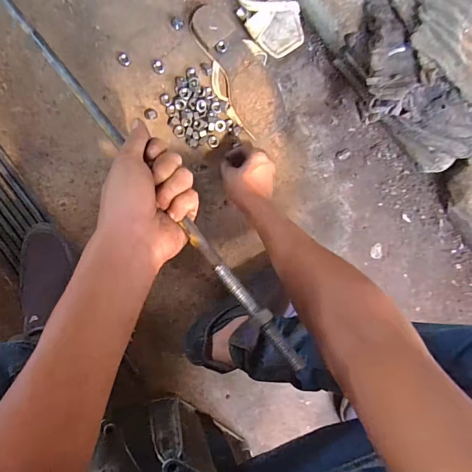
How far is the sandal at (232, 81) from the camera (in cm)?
64.5
